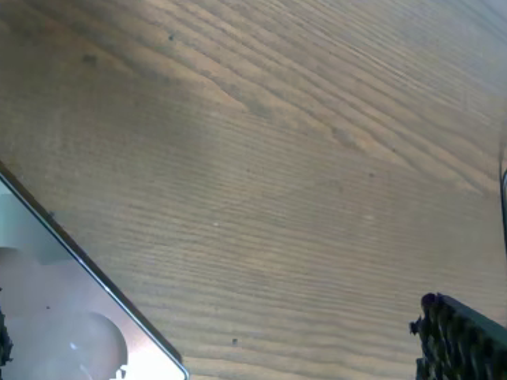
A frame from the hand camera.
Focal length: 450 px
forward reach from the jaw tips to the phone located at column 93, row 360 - 10 centimetres
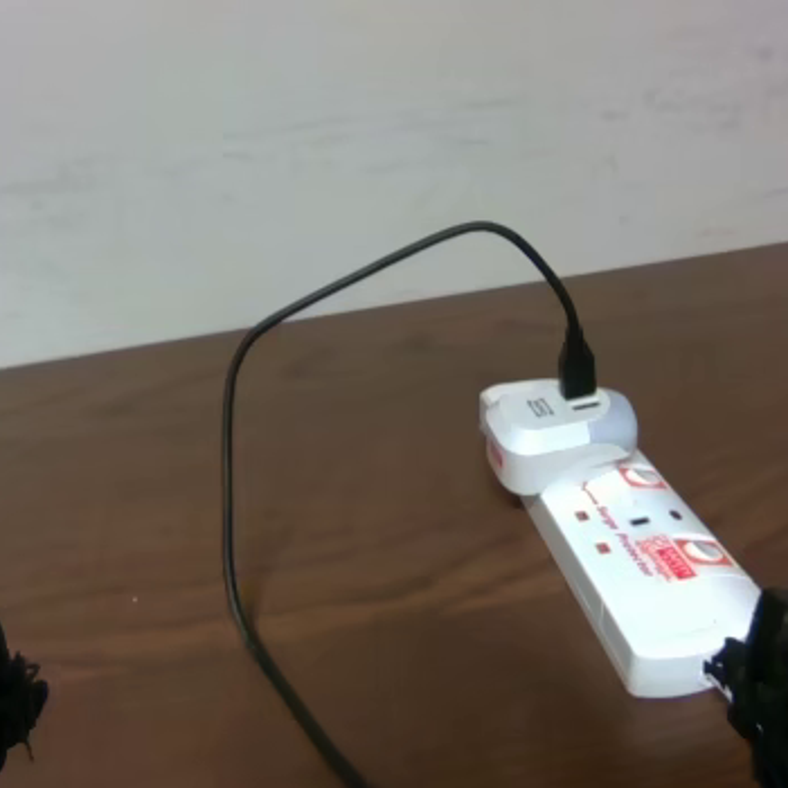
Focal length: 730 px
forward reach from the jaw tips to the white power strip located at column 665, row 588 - 16 centimetres
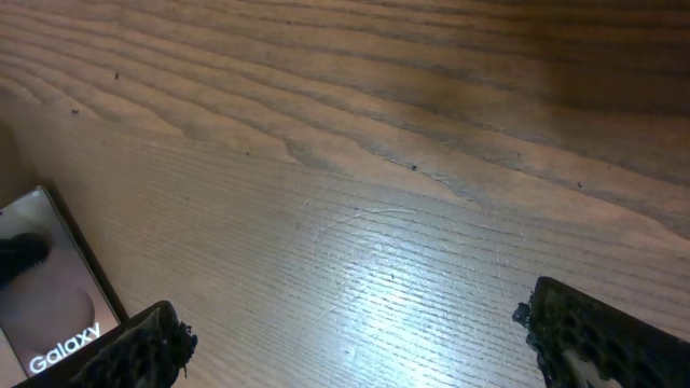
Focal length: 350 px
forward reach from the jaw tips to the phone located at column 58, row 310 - 15 centimetres
